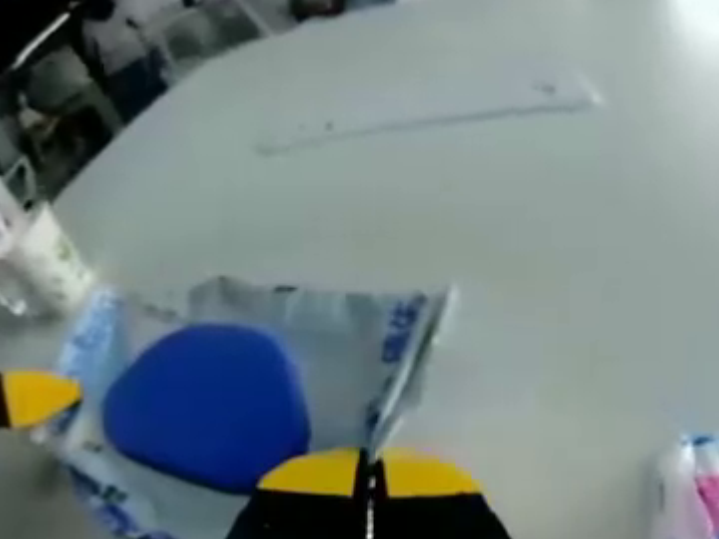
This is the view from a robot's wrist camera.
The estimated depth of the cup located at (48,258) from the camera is 27 centimeters.
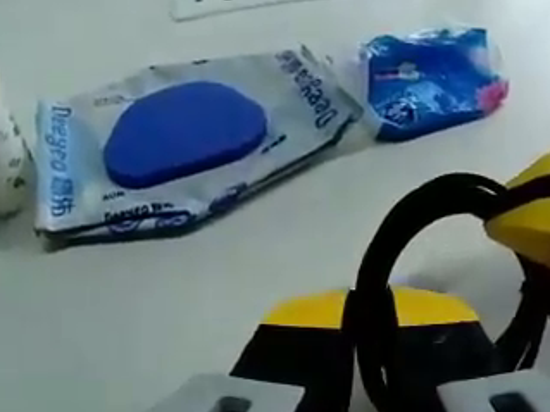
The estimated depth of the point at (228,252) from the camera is 20 centimeters.
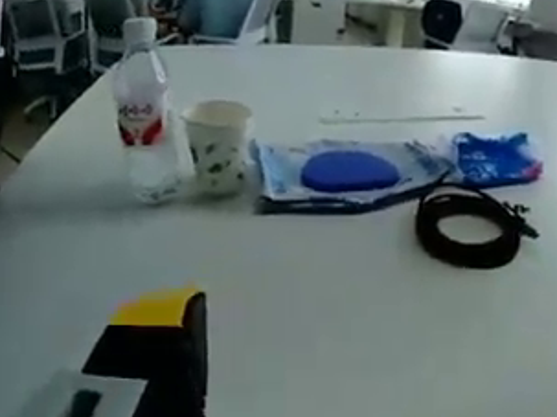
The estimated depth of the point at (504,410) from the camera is 19 centimeters.
